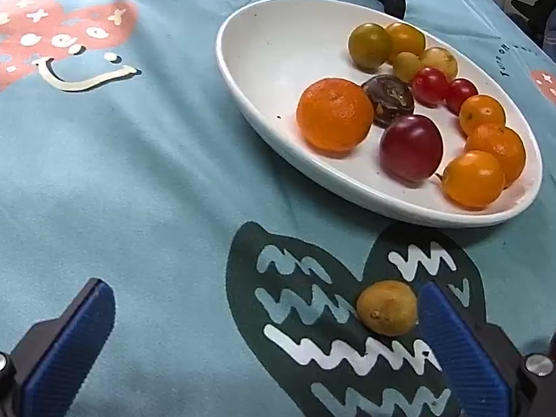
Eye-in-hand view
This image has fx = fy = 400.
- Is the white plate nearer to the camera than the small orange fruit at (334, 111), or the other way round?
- Of the small orange fruit at (334, 111) and the white plate, the one in front from the camera's view is the small orange fruit.
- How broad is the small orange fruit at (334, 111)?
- A grasp on the small orange fruit at (334, 111) requires a jaw opening of about 1.7 in.
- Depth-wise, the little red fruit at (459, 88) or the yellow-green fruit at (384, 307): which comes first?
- Comparing how far the little red fruit at (459, 88) and the yellow-green fruit at (384, 307) are from the camera, the nearer is the yellow-green fruit.
